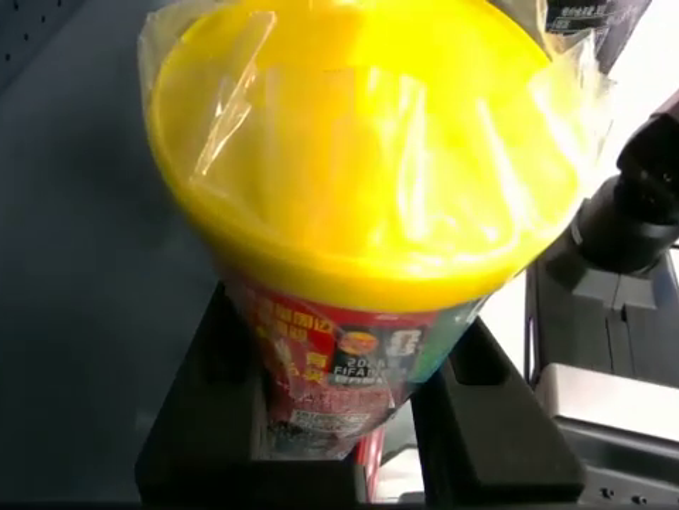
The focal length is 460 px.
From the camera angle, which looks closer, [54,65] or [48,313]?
[48,313]

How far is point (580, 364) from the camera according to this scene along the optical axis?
443mm

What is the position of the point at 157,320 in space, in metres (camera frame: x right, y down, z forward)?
(-0.098, 0.035, 0.240)

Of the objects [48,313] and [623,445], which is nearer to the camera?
[48,313]

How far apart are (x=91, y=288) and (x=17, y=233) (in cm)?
5.8

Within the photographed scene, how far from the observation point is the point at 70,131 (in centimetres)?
29.0

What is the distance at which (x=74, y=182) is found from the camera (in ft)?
0.888

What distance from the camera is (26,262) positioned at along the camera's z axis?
24.0cm

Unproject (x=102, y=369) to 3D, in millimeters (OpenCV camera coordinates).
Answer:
(-119, 57, 220)

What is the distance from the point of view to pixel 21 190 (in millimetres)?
262

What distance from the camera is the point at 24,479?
189mm

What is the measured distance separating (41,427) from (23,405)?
0.047 ft

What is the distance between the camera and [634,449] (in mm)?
403

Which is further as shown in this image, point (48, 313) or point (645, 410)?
point (645, 410)

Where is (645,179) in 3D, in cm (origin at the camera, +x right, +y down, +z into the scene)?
(26.0, -6.4, 42.3)

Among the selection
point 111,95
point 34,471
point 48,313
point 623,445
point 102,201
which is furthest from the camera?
point 623,445

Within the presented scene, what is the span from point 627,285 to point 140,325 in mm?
466

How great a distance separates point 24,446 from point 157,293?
0.094 metres

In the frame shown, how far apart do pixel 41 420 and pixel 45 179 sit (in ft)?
0.478

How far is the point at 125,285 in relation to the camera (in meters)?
0.246

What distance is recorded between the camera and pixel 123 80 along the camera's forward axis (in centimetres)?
32.1

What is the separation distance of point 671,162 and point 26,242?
1.566ft

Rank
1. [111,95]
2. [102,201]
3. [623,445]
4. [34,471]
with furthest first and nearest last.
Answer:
1. [623,445]
2. [111,95]
3. [102,201]
4. [34,471]
